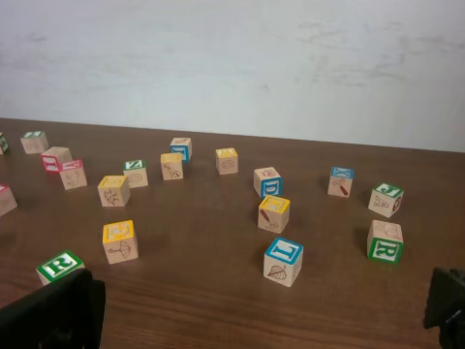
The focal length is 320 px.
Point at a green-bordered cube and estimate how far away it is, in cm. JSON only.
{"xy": [384, 246], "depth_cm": 33.5}
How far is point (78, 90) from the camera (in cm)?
65.0
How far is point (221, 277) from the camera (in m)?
0.32
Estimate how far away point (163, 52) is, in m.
0.58
